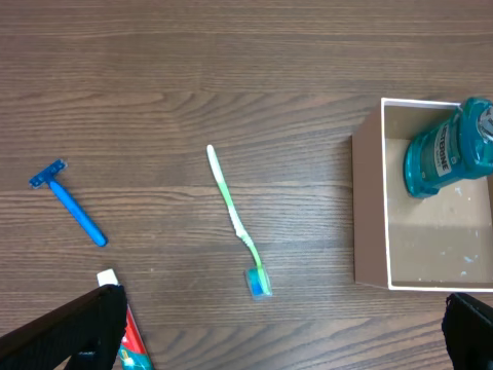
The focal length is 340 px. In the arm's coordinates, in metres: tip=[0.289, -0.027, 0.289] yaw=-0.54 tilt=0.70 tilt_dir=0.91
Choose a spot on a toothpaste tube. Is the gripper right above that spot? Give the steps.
Toothpaste tube: pixel (130, 345)
Spot straight below the gripper: (255, 277)
Offset right in the image ≈ -0.125 m
Offset up in the image ≈ -0.069 m
Image right, in the arm's axes = (cos(yaw), sin(yaw)) = (cos(-0.54), sin(-0.54)) = (0.858, -0.514)
Image up, in the arm's axes = (-sin(yaw), cos(yaw)) = (0.514, 0.858)
Move = offset right × image right + offset up × image up = -0.125 × (0.858, -0.514) + (-0.069) × (0.514, 0.858) = (-0.143, 0.005) m
Target = tip + move = (0.289, -0.027) + (-0.143, 0.005) = (0.146, -0.022) m
Length of the move = √((-0.143)² + 0.005²) = 0.143 m
Lined up (within 0.02 m)? 0.143 ≥ 0.02, so no
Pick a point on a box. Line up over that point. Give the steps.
Box: pixel (472, 239)
Spot straight below the gripper: (255, 277)
Offset right in the image ≈ 0.269 m
Offset up in the image ≈ 0.047 m
Image right, in the arm's axes = (cos(yaw), sin(yaw)) = (cos(-0.54), sin(-0.54)) = (0.858, -0.514)
Image up, in the arm's axes = (-sin(yaw), cos(yaw)) = (0.514, 0.858)
Move = offset right × image right + offset up × image up = 0.269 × (0.858, -0.514) + 0.047 × (0.514, 0.858) = (0.255, -0.098) m
Target = tip + move = (0.289, -0.027) + (0.255, -0.098) = (0.544, -0.125) m
Length of the move = √(0.255² + (-0.098)²) = 0.273 m
Already lined up (within 0.02 m)? 0.273 ≥ 0.02, so no
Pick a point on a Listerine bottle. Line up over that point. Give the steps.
Listerine bottle: pixel (452, 153)
Spot straight below the gripper: (255, 277)
Offset right in the image ≈ 0.179 m
Offset up in the image ≈ 0.117 m
Image right, in the arm's axes = (cos(yaw), sin(yaw)) = (cos(-0.54), sin(-0.54)) = (0.858, -0.514)
Image up, in the arm's axes = (-sin(yaw), cos(yaw)) = (0.514, 0.858)
Move = offset right × image right + offset up × image up = 0.179 × (0.858, -0.514) + 0.117 × (0.514, 0.858) = (0.214, 0.008) m
Target = tip + move = (0.289, -0.027) + (0.214, 0.008) = (0.503, -0.019) m
Length of the move = √(0.214² + 0.008²) = 0.214 m
Already lined up (within 0.02 m)? 0.214 ≥ 0.02, so no
